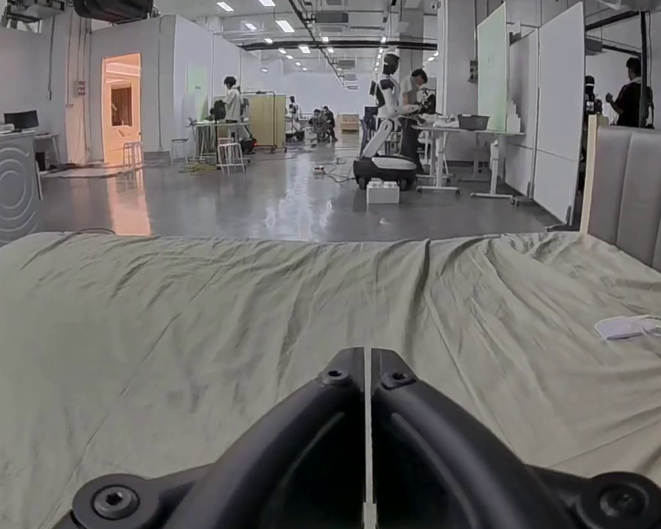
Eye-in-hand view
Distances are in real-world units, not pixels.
The Euclidean distance from point [483, 170] to point [230, 19] measures 6.19 metres.
The estimated depth of point [380, 130] from the camera is 3.82 metres.
A straight line from point [409, 195] to point [333, 249] would be 3.04 metres long.
Measured in 3D, the distance from point [314, 354] to point [380, 130] is 3.70 metres.
The depth of point [409, 195] is 3.80 metres.
The depth at point [483, 170] is 4.94 metres.
From the viewpoint of this photo, point [149, 163] is 6.37 metres away.
From the lens, point [230, 19] is about 6.47 metres away.
